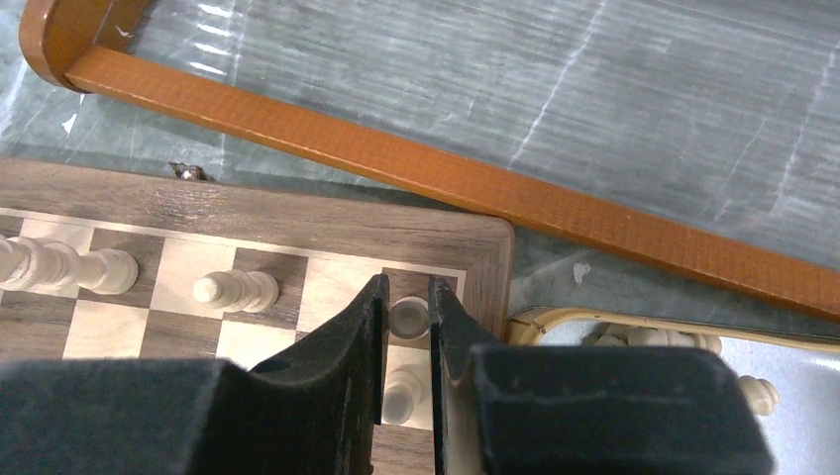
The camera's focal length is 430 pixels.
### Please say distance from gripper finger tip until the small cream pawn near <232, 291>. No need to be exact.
2 inches

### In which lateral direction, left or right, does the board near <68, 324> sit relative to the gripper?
left

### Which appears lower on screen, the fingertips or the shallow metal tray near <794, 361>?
the shallow metal tray near <794, 361>

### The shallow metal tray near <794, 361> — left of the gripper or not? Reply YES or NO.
NO

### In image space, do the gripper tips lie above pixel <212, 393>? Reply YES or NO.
YES

